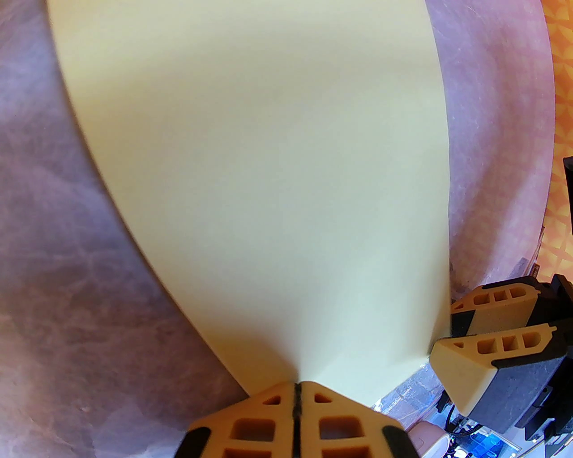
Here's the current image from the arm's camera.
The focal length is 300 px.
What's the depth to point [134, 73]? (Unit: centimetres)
3.7 cm or so.

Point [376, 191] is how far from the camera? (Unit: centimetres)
It's about 7.9 cm away.

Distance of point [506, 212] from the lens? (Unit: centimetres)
Maybe 17.0 cm.

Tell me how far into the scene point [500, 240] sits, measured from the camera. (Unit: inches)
The depth is 7.2 in.

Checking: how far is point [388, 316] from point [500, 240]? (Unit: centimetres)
~14.6 cm

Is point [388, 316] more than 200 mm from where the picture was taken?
No.

